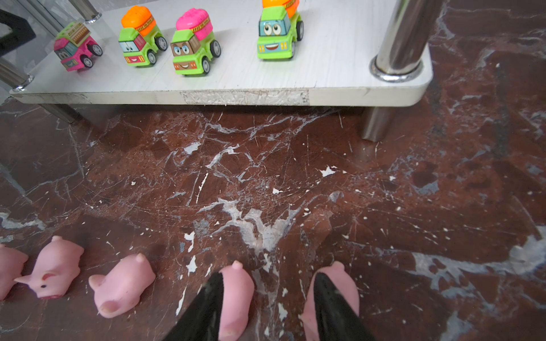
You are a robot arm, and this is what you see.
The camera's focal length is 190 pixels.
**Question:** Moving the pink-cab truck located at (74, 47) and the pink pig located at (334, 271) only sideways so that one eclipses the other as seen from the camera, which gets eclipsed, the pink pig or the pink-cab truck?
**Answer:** the pink-cab truck

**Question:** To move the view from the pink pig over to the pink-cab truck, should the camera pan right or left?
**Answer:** left

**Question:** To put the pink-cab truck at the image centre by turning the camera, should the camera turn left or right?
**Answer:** left

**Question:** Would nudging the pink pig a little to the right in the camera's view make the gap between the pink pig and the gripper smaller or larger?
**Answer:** larger

